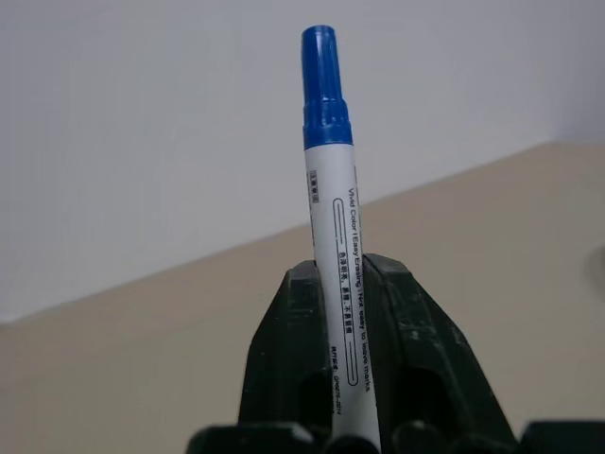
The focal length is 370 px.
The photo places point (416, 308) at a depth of 7.1 centimetres.
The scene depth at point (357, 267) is 9.4 centimetres.
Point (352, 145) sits 9.8 centimetres from the camera.
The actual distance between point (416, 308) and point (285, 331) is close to 2.5 centimetres.
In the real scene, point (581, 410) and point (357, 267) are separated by 24.9 centimetres, point to point.
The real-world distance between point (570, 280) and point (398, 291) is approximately 37.7 centimetres.
